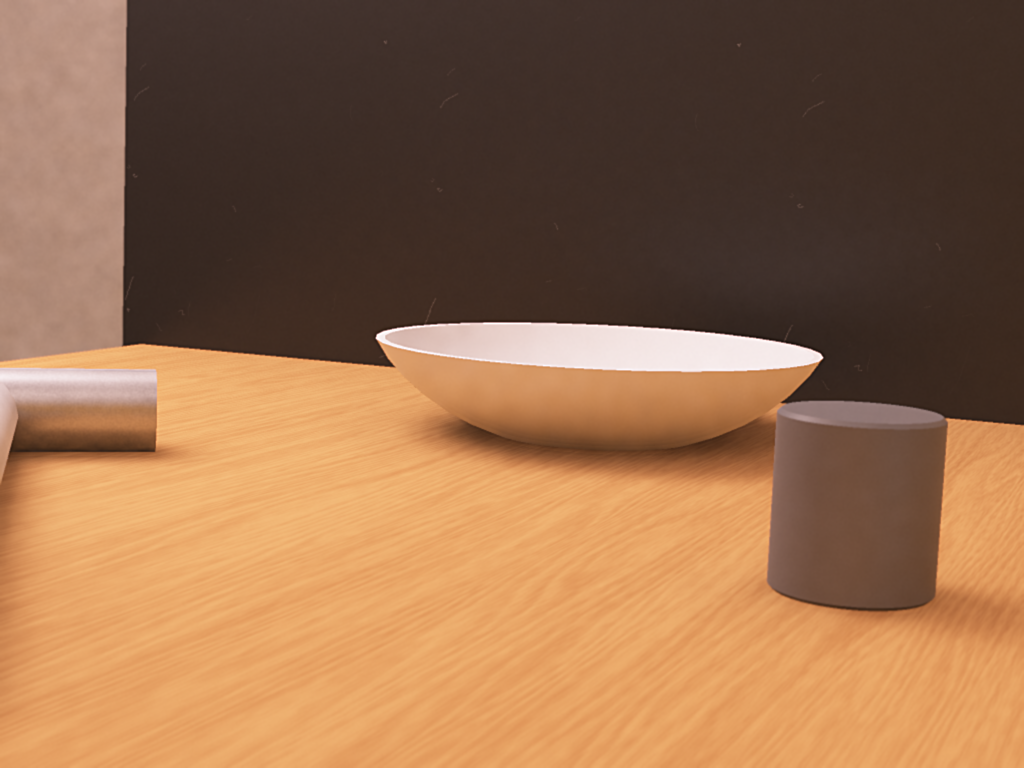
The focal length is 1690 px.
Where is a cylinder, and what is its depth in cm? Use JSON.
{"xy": [856, 505], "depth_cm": 37.9}
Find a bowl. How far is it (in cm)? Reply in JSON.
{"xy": [597, 393], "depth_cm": 55.3}
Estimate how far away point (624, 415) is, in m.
0.562
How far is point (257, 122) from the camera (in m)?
0.833
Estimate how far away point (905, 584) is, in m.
0.383
